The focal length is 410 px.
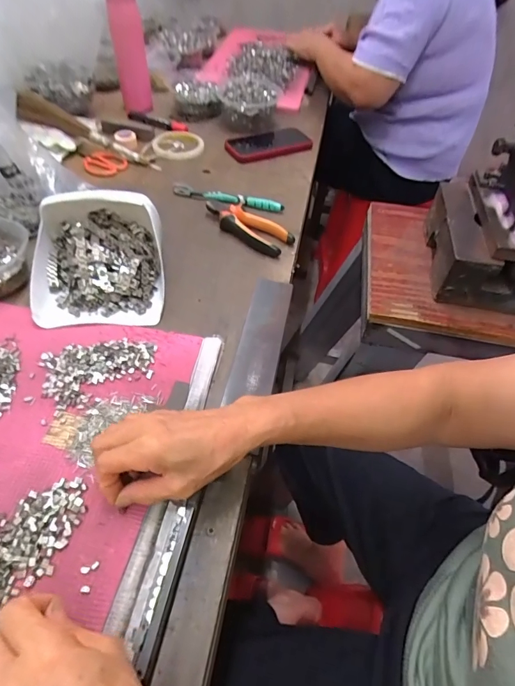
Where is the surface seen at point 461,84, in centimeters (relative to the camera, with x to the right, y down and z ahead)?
(48.9, -61.9, 97.5)

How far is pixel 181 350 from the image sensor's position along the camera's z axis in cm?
45.9

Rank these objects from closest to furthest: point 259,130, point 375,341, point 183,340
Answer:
point 183,340 < point 375,341 < point 259,130

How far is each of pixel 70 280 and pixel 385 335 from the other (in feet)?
1.436

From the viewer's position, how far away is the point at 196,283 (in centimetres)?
54.7

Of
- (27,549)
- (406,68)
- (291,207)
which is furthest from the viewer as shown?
(406,68)

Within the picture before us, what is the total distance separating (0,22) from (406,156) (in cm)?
92.5

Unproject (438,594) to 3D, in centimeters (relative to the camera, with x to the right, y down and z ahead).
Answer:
(17.4, 24.2, 39.0)

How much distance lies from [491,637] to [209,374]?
12.27 inches

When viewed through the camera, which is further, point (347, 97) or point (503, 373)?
point (347, 97)

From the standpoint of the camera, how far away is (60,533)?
0.332 meters

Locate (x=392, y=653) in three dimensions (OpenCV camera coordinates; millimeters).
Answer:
(144, 331, 434)

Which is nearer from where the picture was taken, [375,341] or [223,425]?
[223,425]

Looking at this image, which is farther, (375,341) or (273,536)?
(273,536)

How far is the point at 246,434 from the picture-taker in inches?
12.93

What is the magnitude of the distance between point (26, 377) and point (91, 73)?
70.6 centimetres

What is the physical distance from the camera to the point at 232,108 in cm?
82.0

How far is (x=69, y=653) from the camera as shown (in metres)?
0.227

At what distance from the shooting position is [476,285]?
565mm

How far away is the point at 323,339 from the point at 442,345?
48.3 cm

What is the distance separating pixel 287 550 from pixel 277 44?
1.356 metres

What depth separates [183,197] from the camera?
674 millimetres

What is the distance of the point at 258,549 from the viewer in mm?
973
